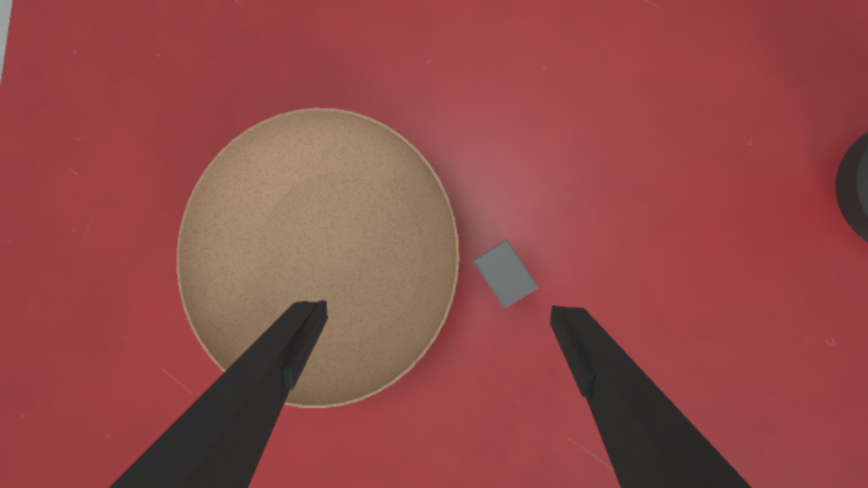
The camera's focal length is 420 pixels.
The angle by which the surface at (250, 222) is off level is 35 deg.
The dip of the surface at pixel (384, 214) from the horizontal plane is 0 deg.
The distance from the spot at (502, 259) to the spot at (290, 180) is 0.185 metres.
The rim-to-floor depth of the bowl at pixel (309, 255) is 0.045 metres.
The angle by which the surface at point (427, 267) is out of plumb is 56 deg.
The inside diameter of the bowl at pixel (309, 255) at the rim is 0.194 metres.
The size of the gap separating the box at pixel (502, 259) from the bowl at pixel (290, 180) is 0.010 metres.
